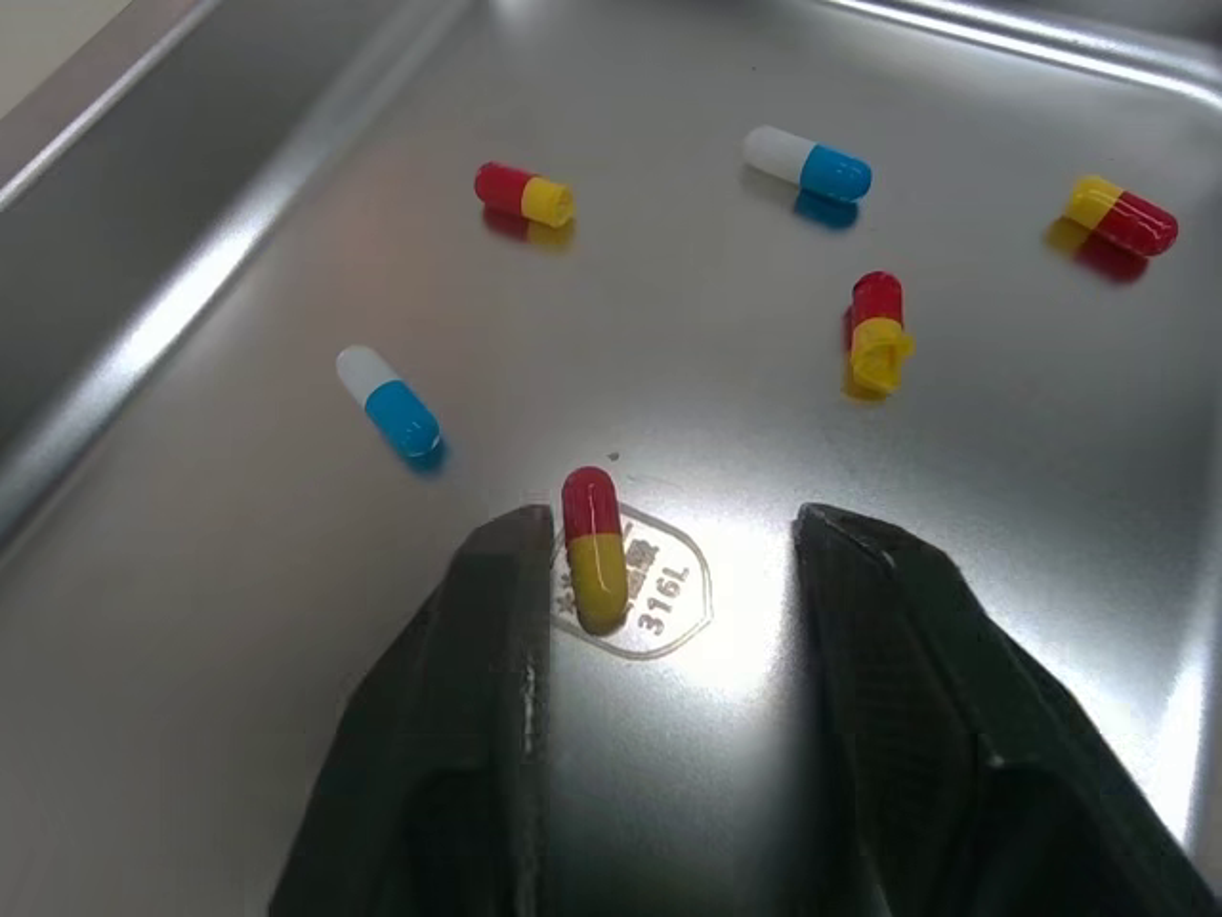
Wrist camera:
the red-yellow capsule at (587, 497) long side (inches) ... 1
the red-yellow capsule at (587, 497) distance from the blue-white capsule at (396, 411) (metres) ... 0.03
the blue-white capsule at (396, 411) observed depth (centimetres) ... 11
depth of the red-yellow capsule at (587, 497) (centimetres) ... 10
